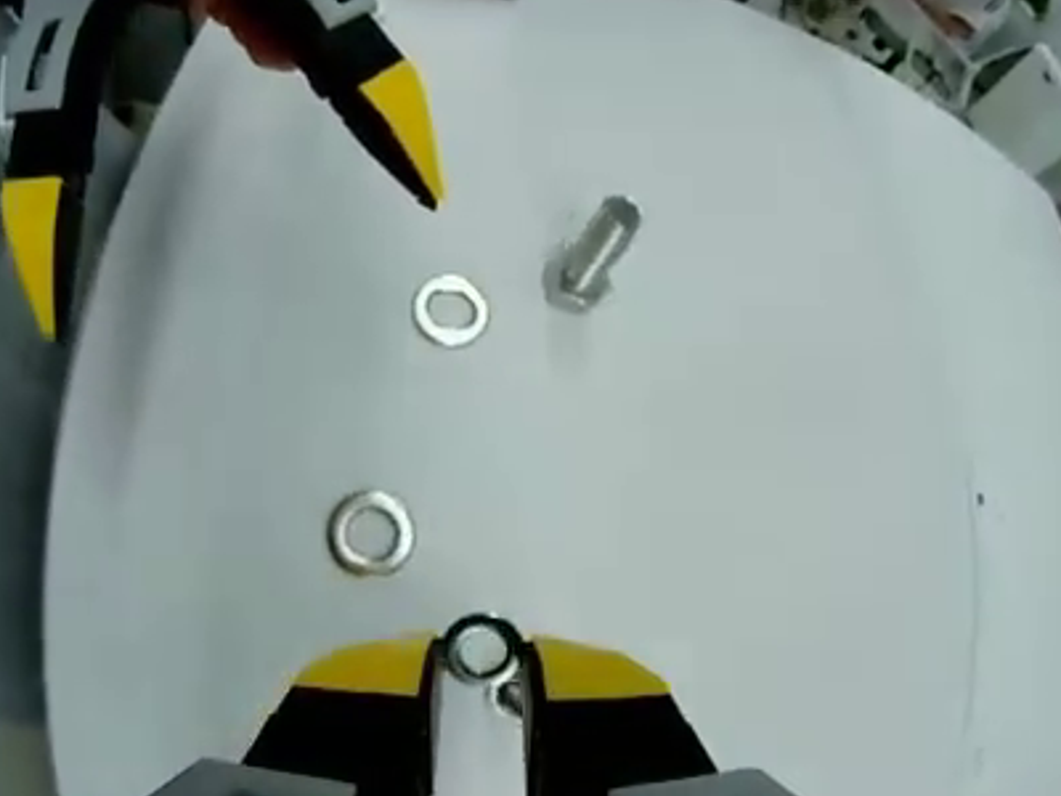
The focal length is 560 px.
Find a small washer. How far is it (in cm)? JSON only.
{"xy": [446, 285], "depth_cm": 26.4}
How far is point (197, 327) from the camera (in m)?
0.24
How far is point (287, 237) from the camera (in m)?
0.26
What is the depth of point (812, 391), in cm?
27.9
